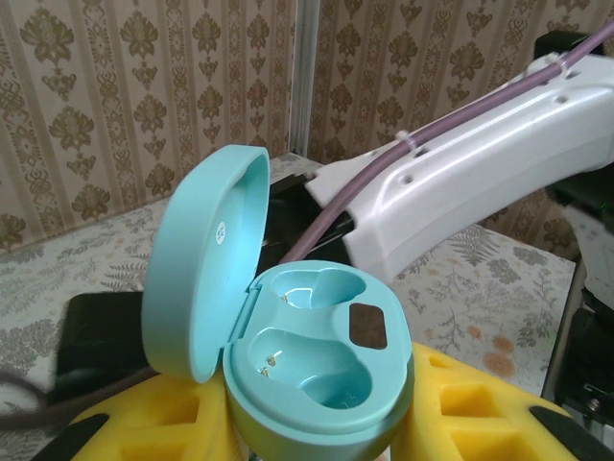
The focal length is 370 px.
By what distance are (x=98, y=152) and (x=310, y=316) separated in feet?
2.302

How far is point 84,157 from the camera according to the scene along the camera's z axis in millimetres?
642

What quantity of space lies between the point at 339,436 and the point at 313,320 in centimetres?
2.8

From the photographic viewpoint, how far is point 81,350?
16.8 centimetres

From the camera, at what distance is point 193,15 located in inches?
27.37

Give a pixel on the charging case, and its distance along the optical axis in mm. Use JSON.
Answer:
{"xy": [379, 379], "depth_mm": 70}

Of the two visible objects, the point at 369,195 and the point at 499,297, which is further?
the point at 499,297

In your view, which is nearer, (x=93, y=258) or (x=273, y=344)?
(x=273, y=344)

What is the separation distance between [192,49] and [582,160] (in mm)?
709

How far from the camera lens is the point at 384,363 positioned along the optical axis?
0.244 feet

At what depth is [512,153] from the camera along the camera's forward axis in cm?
19.2

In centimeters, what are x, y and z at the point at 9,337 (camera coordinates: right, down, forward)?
(-36.3, 12.8, 44.5)

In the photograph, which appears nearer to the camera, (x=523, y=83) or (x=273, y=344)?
(x=273, y=344)

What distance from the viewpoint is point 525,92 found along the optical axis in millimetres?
200

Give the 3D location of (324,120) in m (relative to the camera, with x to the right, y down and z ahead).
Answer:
(0.039, -0.297, 1.004)

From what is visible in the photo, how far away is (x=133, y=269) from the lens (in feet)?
1.867

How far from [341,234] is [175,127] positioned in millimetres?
688

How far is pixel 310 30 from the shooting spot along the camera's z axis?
2.970 ft
